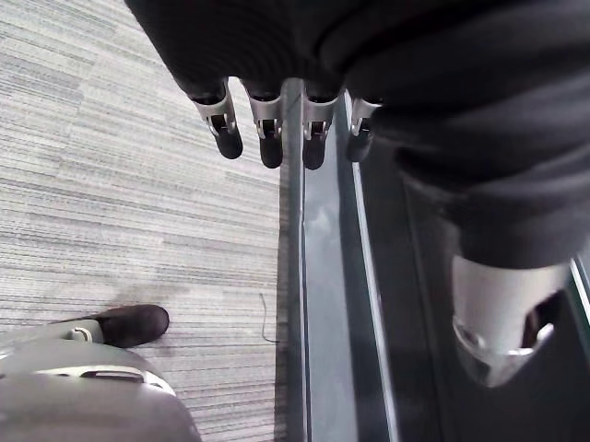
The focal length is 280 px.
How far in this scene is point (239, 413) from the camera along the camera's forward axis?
20.79 inches

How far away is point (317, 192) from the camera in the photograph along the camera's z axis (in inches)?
24.32

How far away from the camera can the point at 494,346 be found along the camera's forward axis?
99 mm

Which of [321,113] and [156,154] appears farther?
[156,154]

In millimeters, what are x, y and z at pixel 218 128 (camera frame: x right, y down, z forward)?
(-42, -49, 135)

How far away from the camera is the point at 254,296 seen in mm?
609

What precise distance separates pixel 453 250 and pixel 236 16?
0.083 metres

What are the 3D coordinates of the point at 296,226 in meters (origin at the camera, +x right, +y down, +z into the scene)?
(-0.018, -0.009, 0.597)

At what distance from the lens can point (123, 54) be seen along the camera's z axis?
0.623 m

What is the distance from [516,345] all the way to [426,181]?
0.073 meters

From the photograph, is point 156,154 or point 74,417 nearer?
point 74,417

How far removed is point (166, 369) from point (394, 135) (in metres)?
0.571

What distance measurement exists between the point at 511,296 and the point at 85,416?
22.2cm

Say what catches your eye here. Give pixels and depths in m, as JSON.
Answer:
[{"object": "dark shoe", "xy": [129, 324], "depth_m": 0.452}]

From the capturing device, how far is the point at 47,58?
0.545 meters

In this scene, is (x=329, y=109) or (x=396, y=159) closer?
(x=396, y=159)

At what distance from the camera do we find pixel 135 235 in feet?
1.746

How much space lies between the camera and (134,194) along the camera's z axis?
0.552 metres
